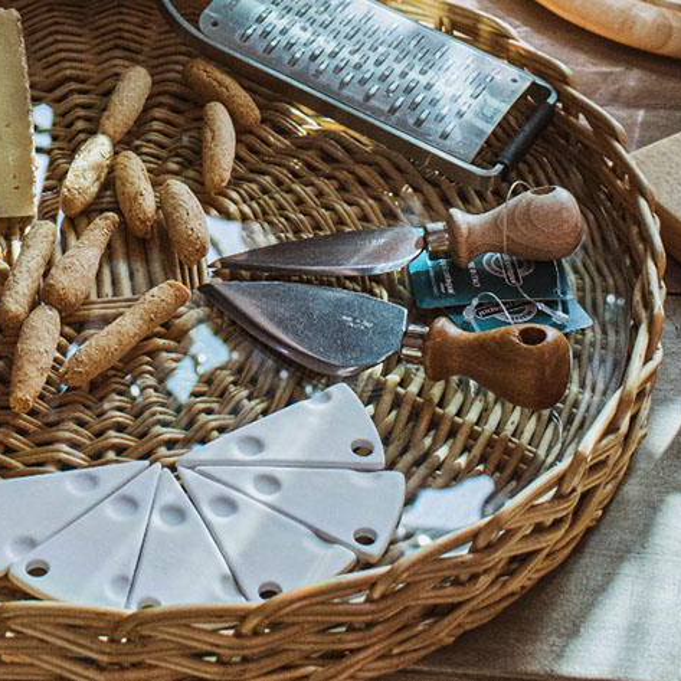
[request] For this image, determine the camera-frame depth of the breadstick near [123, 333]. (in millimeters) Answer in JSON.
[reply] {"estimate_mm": 662}
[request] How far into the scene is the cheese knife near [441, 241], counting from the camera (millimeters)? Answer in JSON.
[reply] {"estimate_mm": 684}
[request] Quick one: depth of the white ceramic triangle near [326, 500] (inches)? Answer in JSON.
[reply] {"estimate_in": 23.6}
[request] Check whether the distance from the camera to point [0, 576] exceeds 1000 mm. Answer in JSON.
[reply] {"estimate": false}
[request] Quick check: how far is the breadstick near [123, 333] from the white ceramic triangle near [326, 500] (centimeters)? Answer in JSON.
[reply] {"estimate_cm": 11.2}
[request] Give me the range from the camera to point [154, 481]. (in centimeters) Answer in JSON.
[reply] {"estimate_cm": 60.6}
